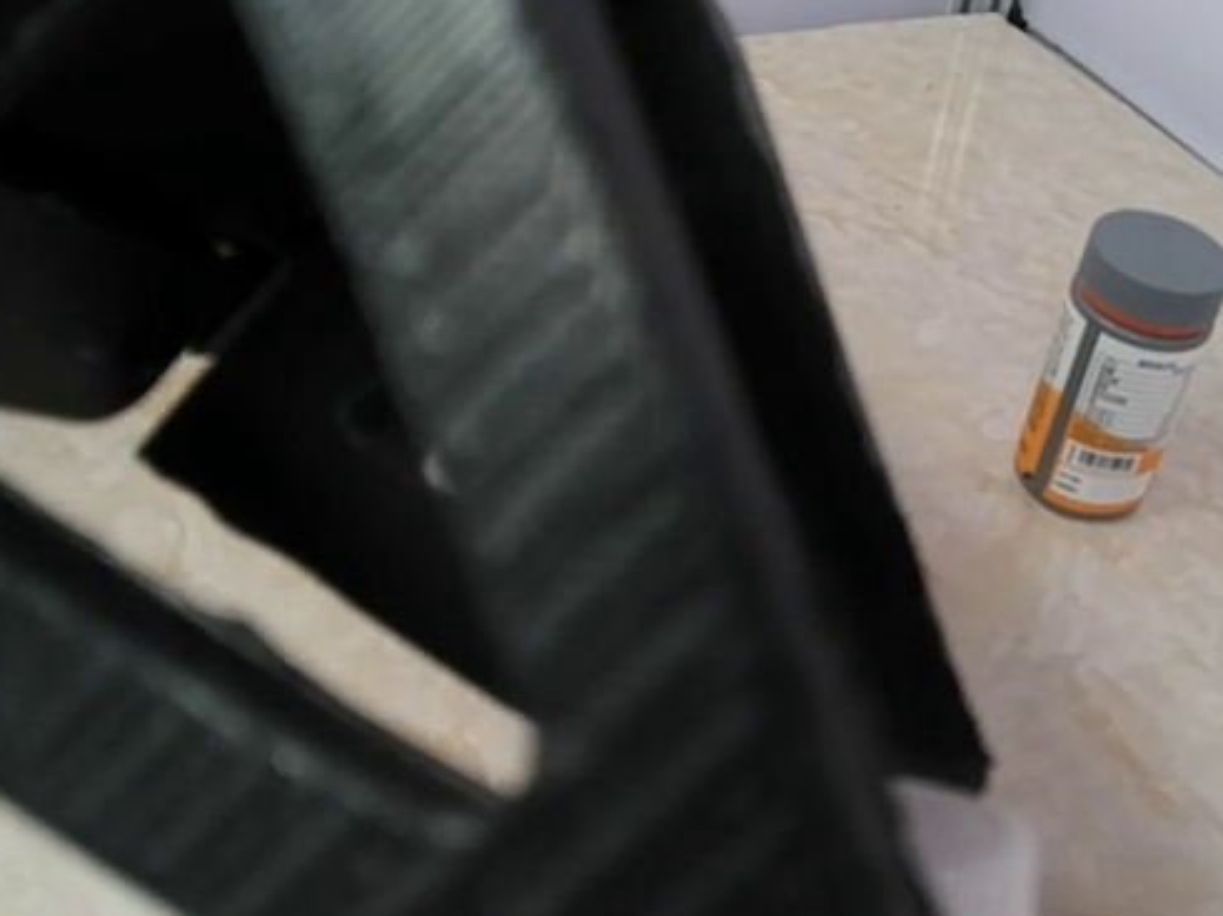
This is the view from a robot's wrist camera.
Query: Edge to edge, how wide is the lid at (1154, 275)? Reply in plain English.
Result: 0.048m or so.
